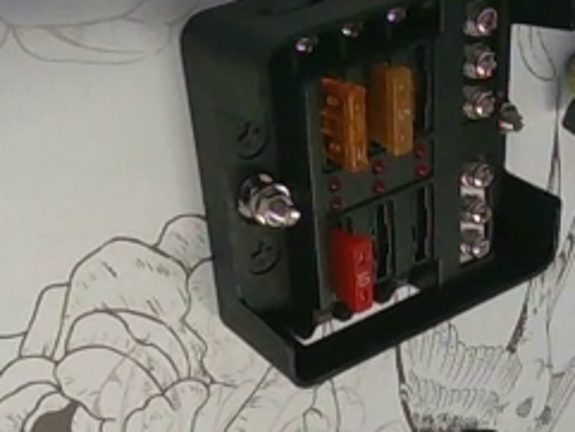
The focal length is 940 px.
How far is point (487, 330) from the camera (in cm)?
30.7
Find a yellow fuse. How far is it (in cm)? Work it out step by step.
Location: (392, 84)
Opposite edges: (391, 65), (391, 153)
Size in the image = 153 - 65 = 88 px
Actual size ≈ 1.9 cm
Distance = focal length · actual size / size in the image = 940 · 1.9 / 88 = 20.3 cm
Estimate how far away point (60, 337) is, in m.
0.224
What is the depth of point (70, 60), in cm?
19.5
